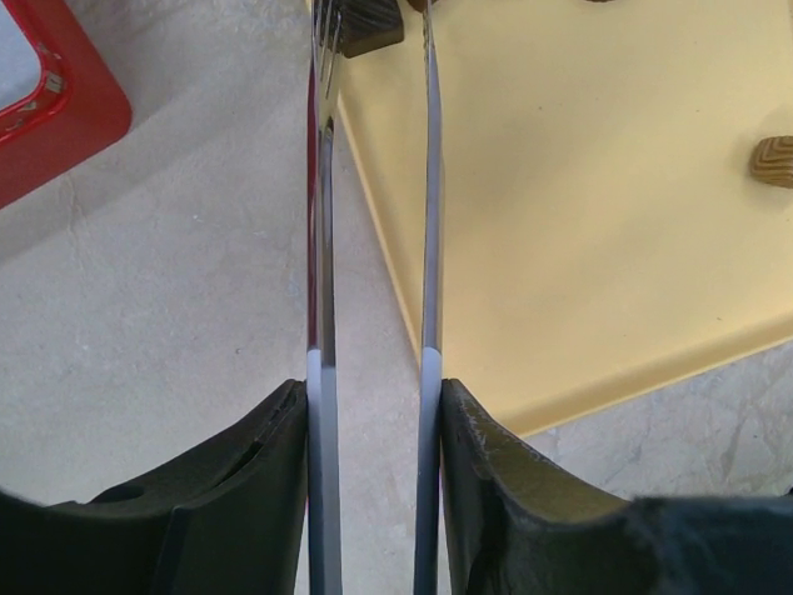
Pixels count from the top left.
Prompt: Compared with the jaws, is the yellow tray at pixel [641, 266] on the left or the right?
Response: In the photo, the yellow tray at pixel [641, 266] is found to the right of the gripper.

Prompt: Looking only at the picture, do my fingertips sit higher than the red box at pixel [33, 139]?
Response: No.

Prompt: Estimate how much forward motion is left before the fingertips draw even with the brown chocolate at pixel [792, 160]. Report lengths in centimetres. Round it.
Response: In the pointing direction, the distance still to close between the jaws and the brown chocolate at pixel [792, 160] is 12 centimeters.

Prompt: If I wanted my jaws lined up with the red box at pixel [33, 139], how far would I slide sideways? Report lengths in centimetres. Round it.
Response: Seen from the wrist camera, the red box at pixel [33, 139] is offset from the fingertips by 11 centimeters to the left.

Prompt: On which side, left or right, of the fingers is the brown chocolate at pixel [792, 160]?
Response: With the gripper as reference, the brown chocolate at pixel [792, 160] sits to the right.

